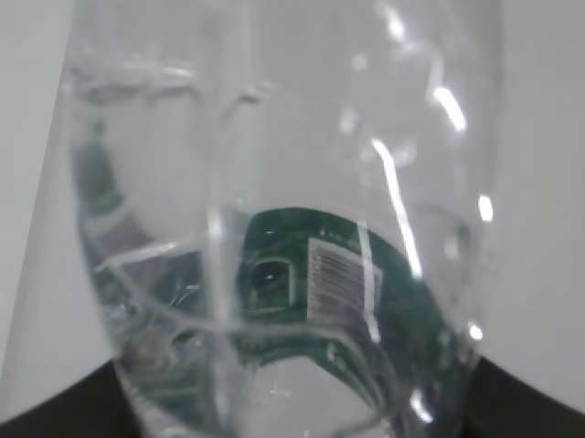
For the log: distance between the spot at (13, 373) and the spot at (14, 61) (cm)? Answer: 29.4cm.
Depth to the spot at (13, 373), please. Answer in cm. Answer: 37.6cm.
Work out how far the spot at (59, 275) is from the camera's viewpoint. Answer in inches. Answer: 15.8in.
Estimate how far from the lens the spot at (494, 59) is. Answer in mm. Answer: 389mm.
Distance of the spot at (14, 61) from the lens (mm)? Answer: 446mm.
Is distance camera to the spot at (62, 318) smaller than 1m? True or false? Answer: True.
